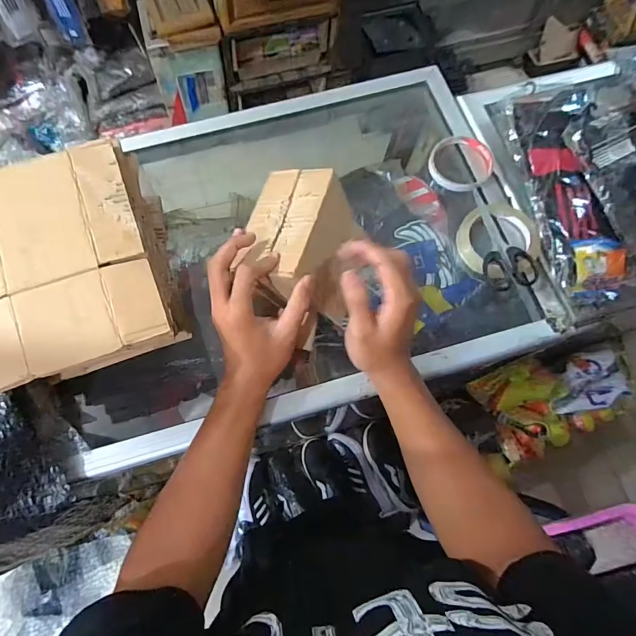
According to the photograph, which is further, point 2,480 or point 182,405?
point 182,405

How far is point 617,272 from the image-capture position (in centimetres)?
51.9

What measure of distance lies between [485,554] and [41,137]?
2018 mm

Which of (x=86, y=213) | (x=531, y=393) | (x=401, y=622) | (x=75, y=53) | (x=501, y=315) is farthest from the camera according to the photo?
(x=75, y=53)

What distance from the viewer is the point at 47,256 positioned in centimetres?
34.3

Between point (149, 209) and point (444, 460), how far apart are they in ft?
1.48

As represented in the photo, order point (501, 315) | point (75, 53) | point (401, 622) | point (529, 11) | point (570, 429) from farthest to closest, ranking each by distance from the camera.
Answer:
point (529, 11), point (75, 53), point (570, 429), point (501, 315), point (401, 622)

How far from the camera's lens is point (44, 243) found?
0.35m

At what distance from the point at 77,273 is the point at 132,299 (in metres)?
0.05

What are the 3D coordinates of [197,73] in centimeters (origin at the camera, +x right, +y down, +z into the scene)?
(-45.1, -89.4, 151.7)

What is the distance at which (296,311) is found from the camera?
15.67 inches

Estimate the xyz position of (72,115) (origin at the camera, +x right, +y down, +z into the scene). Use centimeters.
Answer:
(-99.8, -81.3, 160.6)

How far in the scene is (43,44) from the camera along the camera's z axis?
1.54 m

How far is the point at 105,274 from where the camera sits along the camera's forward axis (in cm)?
34.3

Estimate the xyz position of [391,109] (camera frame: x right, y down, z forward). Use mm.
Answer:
(122, -355, 736)

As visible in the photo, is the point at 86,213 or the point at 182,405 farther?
the point at 182,405

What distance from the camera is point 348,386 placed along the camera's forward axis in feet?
1.55

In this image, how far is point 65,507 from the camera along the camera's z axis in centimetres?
39.2

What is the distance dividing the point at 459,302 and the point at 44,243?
501 millimetres

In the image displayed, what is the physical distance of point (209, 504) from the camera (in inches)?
14.32

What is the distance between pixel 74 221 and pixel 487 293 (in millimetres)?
475

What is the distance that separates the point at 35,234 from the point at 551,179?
0.58m
